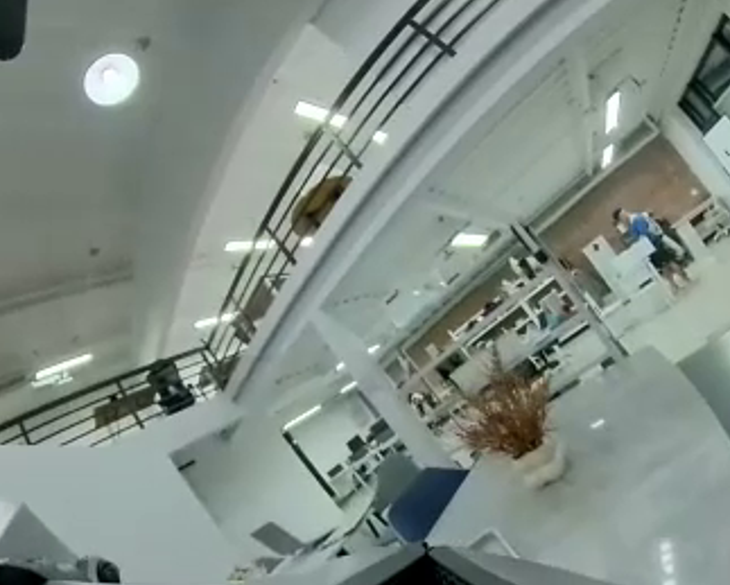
Operator: I need to know which of the spot at (426, 211) and the spot at (374, 208) is farther from the camera.
Robot: the spot at (426, 211)
Operator: Find the distance between the spot at (374, 208) and the spot at (279, 154).
Robot: 3.63 meters
Operator: Using depth, how far is the spot at (392, 269) from the spot at (161, 159)?
Robot: 3.63 meters
Operator: Which is closest to the camera between the spot at (392, 269) and the spot at (279, 154)?
Robot: the spot at (392, 269)
Operator: The spot at (134, 337) is how far from the camera?
Robot: 7.02 meters
